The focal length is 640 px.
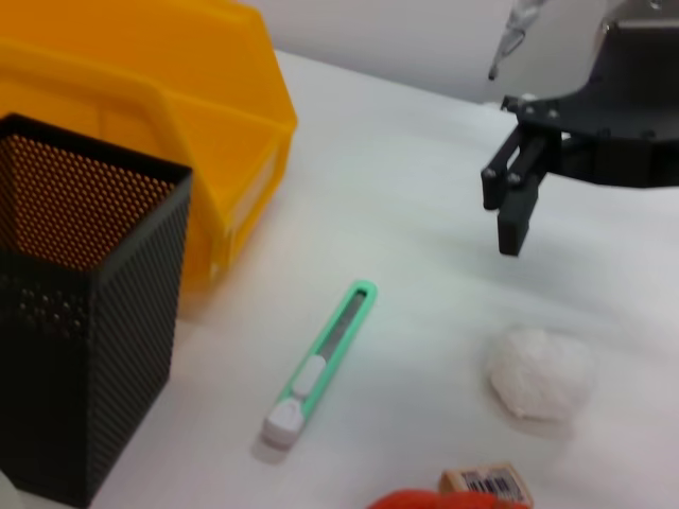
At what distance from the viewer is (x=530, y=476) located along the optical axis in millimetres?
289

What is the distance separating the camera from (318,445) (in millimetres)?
280

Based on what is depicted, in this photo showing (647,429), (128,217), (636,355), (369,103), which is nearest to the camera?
(128,217)

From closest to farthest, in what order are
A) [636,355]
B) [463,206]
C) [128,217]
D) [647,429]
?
[128,217] < [647,429] < [636,355] < [463,206]

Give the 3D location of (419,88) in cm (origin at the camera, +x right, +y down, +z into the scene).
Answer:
(9.8, -18.9, 72.4)

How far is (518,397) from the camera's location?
0.321 meters

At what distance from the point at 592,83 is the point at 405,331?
157 mm

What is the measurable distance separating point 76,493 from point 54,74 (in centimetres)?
16.4

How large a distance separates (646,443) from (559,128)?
16.9 cm

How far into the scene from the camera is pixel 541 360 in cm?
32.2

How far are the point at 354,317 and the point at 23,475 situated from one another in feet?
0.567

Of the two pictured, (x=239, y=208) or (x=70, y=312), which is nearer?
(x=70, y=312)

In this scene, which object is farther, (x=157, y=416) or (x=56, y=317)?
(x=157, y=416)

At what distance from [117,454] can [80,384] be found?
6.6 cm

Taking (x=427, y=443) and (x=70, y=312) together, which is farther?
(x=427, y=443)

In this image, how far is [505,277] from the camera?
0.421 meters

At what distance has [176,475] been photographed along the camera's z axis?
0.255m

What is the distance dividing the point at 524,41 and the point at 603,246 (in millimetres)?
1916

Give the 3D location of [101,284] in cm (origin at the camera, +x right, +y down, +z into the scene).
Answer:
(-6.5, 0.8, 18.2)

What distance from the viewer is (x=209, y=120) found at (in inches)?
15.73

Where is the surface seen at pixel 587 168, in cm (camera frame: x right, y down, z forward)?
(10.2, -3.5, 25.9)

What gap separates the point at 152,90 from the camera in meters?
0.259

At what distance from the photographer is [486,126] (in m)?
0.634
